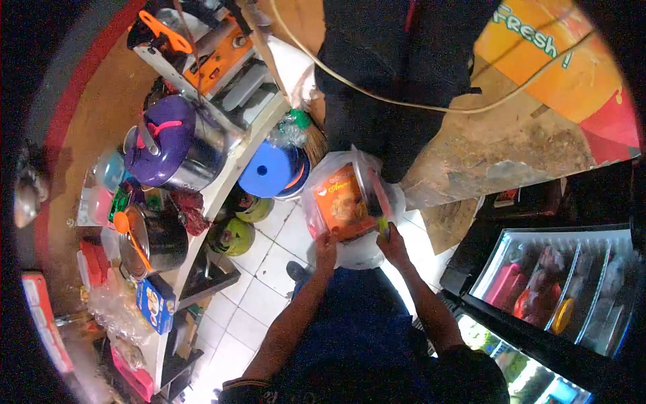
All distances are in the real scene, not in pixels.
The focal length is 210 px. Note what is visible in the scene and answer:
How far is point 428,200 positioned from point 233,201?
3.265ft

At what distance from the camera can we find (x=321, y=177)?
25.10 inches

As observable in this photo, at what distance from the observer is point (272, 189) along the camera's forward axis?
0.79 metres

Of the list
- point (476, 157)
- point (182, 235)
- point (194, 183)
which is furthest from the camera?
point (182, 235)

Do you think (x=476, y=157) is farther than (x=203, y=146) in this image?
No

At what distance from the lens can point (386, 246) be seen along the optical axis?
535mm

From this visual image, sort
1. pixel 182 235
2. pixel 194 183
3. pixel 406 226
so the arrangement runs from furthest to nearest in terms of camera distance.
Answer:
pixel 406 226, pixel 182 235, pixel 194 183

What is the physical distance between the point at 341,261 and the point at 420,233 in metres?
0.87

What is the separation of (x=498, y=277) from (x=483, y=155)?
90.3 cm

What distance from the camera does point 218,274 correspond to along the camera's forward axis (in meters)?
1.13

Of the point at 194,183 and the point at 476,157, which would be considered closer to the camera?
the point at 476,157

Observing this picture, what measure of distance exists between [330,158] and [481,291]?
1.06 metres

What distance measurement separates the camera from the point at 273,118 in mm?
646

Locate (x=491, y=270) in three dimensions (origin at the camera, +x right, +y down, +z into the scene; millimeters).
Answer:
(921, 347, 882)

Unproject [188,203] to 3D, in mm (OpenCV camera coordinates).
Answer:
(-487, -20, 585)

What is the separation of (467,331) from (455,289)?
283 millimetres

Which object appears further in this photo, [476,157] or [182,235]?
[182,235]

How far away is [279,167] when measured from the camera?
76.1 cm

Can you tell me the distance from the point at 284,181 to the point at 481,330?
121.4cm

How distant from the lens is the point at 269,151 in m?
0.72

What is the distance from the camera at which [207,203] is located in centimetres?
60.4

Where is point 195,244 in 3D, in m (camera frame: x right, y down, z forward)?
(-0.481, 0.123, 0.612)

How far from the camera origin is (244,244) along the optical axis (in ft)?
3.93
